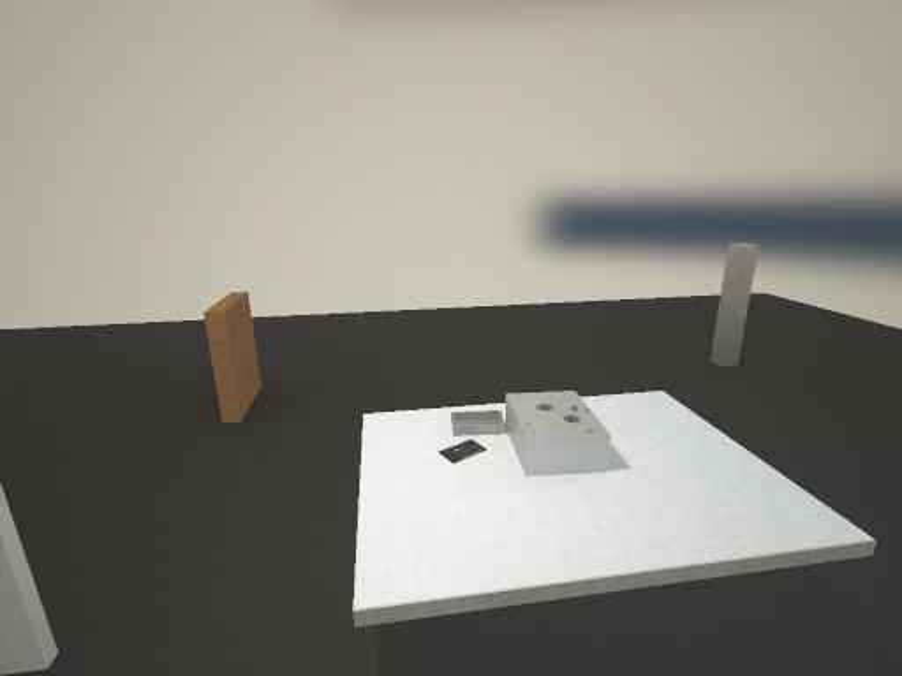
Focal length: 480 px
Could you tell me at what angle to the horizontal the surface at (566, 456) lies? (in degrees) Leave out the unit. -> 90
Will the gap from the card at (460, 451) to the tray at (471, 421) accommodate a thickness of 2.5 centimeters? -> nope
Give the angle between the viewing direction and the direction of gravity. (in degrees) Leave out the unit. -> 73
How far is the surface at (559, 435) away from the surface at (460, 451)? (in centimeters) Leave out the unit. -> 20.7
